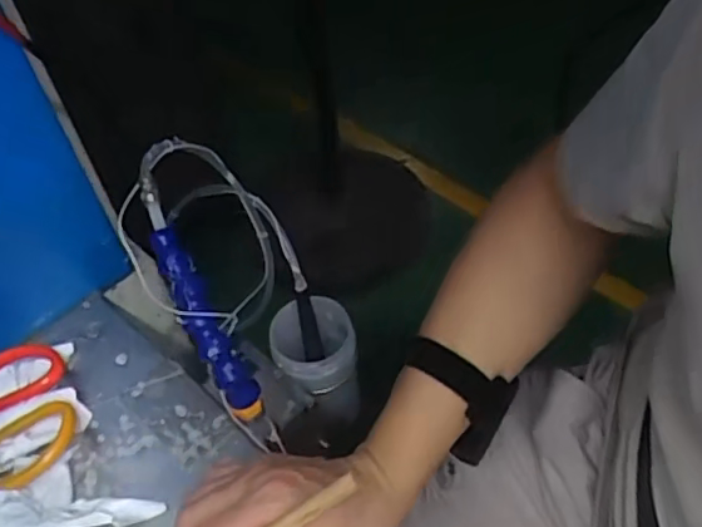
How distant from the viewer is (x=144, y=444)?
508mm

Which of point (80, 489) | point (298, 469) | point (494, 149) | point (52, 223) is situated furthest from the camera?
point (494, 149)

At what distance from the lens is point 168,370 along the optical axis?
0.547 metres

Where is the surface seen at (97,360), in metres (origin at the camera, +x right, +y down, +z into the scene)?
(-0.203, 0.078, 0.563)

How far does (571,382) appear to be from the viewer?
542 millimetres

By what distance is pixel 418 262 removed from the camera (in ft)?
5.988

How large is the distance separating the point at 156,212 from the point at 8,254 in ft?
0.436

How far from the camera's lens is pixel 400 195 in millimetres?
1739

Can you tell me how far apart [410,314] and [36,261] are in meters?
1.297

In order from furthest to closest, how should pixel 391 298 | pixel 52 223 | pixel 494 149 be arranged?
pixel 391 298, pixel 494 149, pixel 52 223

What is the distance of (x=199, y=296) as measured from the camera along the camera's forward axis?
1.575ft

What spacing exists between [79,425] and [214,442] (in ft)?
0.343

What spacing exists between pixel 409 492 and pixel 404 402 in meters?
0.055

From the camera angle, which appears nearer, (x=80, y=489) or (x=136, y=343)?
(x=80, y=489)

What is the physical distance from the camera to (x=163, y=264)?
48.2 cm

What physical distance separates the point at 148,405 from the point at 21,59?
10.10 inches

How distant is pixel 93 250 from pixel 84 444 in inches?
6.23

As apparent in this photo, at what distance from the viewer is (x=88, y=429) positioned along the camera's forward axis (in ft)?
1.714

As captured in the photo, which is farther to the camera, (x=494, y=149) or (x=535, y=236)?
(x=494, y=149)

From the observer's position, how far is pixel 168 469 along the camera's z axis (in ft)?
1.619

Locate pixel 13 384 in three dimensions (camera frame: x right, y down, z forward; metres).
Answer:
(-0.261, 0.093, 0.543)

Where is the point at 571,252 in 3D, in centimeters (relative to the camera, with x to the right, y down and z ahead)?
(13.8, -0.7, 44.2)

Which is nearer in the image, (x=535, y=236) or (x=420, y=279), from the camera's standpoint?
(x=535, y=236)
